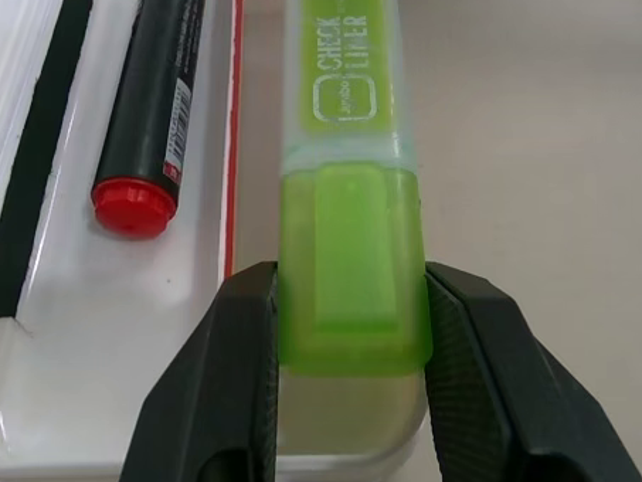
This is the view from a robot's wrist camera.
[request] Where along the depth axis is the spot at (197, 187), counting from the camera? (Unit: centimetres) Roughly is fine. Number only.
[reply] 14
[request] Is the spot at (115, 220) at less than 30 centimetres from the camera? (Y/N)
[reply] Y.
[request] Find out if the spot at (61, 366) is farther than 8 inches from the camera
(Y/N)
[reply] N.
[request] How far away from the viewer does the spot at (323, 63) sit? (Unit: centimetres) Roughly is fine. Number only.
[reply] 11
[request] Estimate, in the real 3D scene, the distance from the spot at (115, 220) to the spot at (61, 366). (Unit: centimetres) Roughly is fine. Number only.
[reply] 3
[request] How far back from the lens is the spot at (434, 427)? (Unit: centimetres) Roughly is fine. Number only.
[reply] 9
